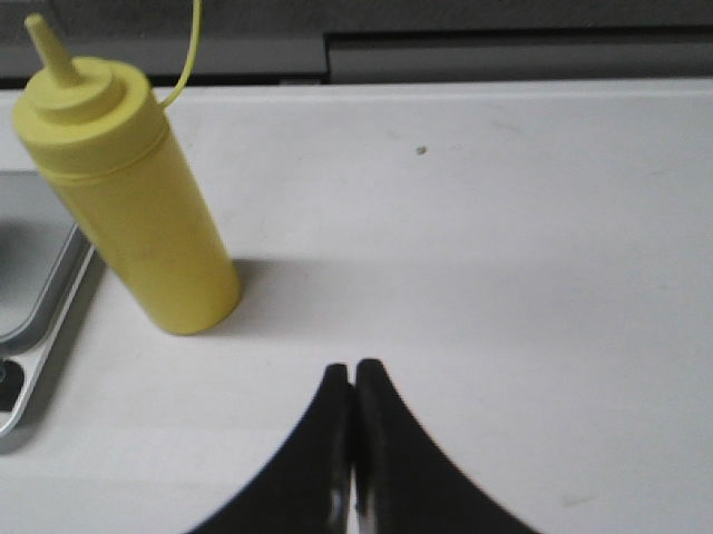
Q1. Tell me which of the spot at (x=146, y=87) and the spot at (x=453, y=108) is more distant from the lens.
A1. The spot at (x=453, y=108)

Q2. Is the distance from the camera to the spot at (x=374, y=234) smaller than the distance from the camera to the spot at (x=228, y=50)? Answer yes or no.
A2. Yes

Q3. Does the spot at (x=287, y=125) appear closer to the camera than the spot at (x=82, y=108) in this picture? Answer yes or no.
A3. No

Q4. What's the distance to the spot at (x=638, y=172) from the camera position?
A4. 0.416 metres

